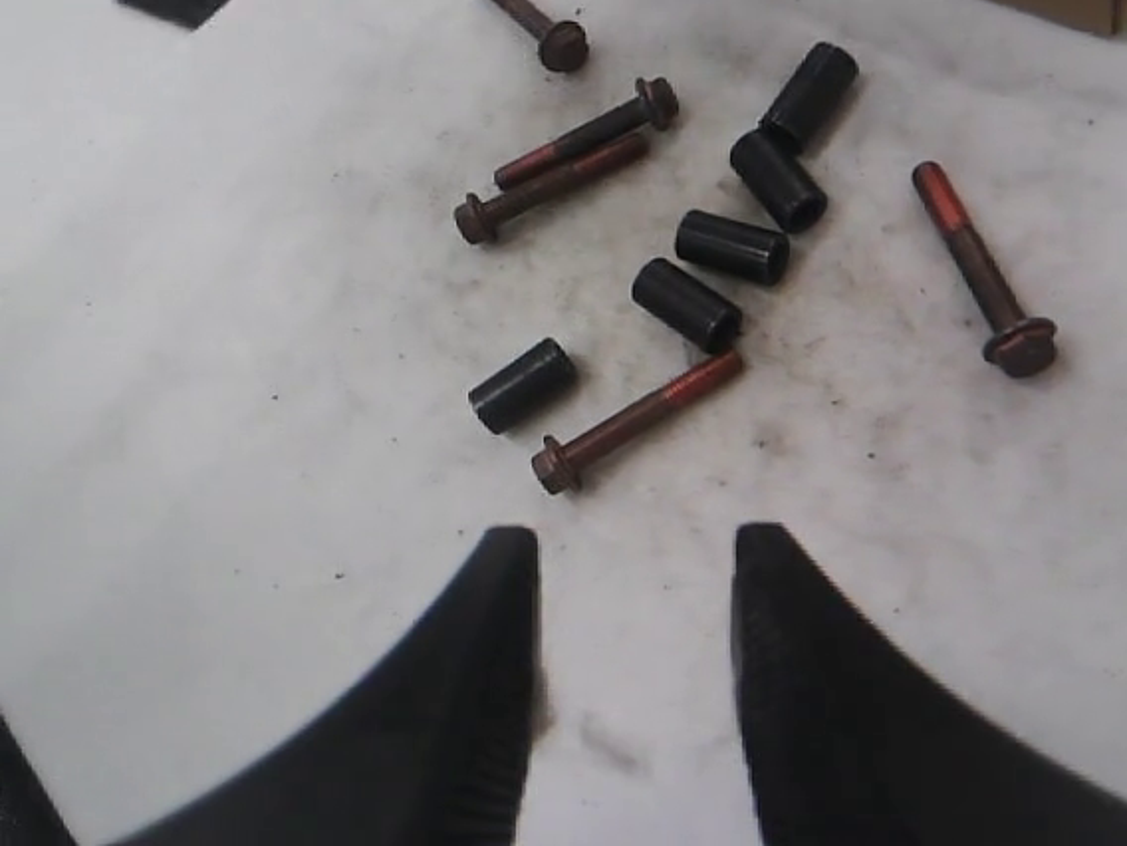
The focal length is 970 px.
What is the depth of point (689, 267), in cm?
33.2
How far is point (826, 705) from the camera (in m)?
0.078
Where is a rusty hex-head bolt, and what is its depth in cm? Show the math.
Position in the image: (479, 219)
Opposite edges: (459, 229), (633, 133)
Apparent size = sqrt((633 - 459)^2 + (229 - 133)^2) = 199 px
Real size: about 7.2 cm
Distance = focal length * real size / apparent size = 970 * 7.2 / 199 = 35.1 cm
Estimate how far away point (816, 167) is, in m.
0.331
